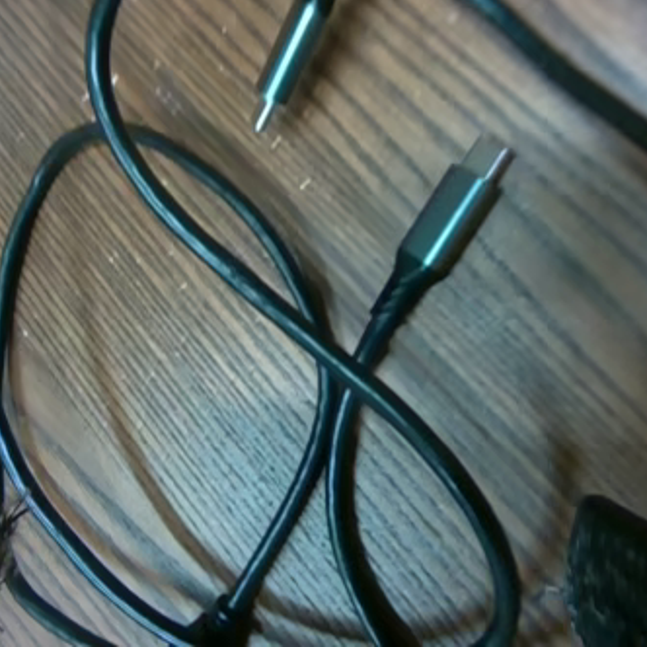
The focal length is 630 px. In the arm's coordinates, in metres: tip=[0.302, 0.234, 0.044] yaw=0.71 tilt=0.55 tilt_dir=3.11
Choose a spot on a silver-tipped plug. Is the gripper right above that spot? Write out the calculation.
Silver-tipped plug: pixel (460, 201)
Where the gripper would land: (388, 433)
Gap right in the picture ~ 0.016 m
Gap up in the picture ~ 0.051 m
Picture right, in the arm's axes = (cos(yaw), sin(yaw)) = (cos(0.71), sin(0.71)) = (0.758, 0.652)
Picture up, in the arm's axes = (-sin(yaw), cos(yaw)) = (-0.652, 0.758)
Move = gap right * picture right + gap up * picture up = 0.016 * (0.758, 0.652) + 0.051 * (-0.652, 0.758) = (-0.021, 0.049) m
Goal = tip + move = (0.302, 0.234) + (-0.021, 0.049) = (0.281, 0.283) m
Length of the move = sqrt((-0.021)**2 + 0.049**2) = 0.053 m
Lined up (within 0.02 m)? 0.053 >= 0.02, so no
